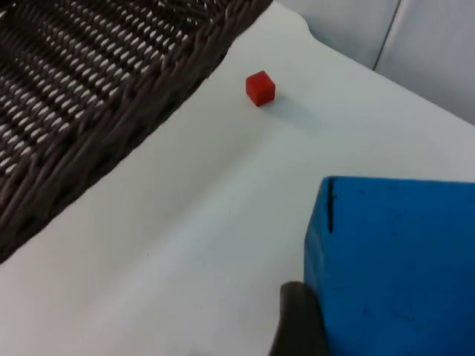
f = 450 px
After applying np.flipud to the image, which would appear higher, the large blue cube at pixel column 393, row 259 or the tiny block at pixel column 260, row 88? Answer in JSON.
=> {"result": "the large blue cube"}
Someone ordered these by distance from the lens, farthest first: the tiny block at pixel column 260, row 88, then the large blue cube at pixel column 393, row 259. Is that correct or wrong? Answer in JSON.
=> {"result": "correct"}
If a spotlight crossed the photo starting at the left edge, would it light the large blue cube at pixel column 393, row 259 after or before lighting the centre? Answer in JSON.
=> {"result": "after"}
